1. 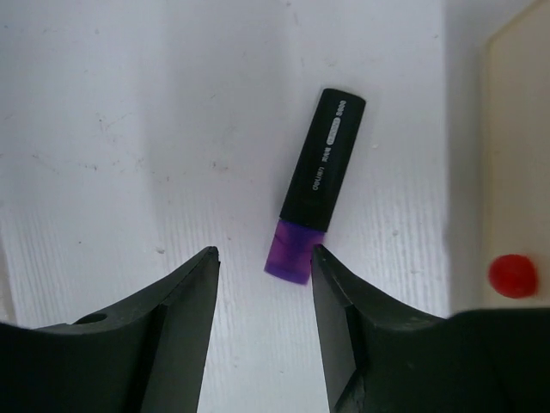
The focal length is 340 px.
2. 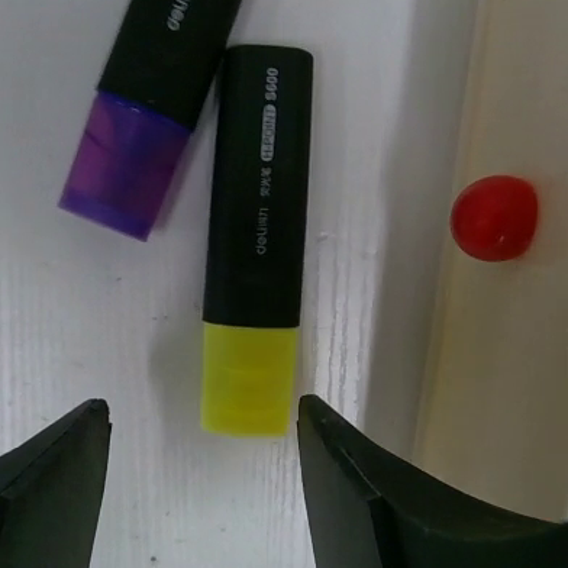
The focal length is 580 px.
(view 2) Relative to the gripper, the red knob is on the right.
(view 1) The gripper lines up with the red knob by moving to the right.
